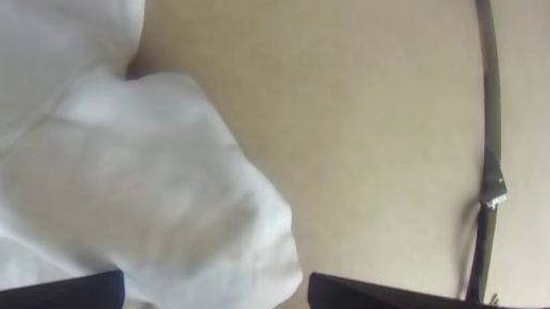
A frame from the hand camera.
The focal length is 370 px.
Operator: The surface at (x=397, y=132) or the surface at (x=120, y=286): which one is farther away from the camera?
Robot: the surface at (x=397, y=132)
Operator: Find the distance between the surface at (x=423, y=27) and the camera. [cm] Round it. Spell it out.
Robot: twenty centimetres
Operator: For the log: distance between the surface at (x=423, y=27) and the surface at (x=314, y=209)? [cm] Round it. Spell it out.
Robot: thirteen centimetres
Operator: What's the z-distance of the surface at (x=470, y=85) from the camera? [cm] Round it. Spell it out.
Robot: twenty-one centimetres
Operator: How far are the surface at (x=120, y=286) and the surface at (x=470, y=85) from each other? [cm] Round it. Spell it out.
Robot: twenty-three centimetres
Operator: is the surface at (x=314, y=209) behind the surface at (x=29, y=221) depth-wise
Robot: yes
